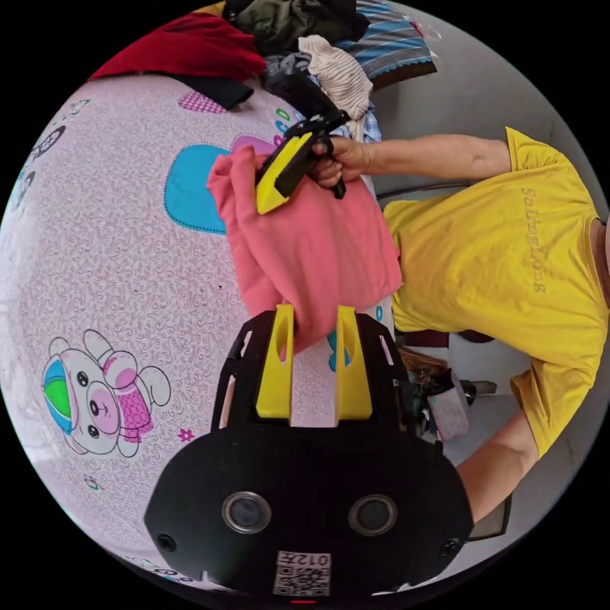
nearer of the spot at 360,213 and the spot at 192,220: the spot at 192,220
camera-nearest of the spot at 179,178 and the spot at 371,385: the spot at 371,385
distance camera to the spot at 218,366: 168 mm
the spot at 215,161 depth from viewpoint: 151 mm
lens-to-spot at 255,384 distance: 72 mm
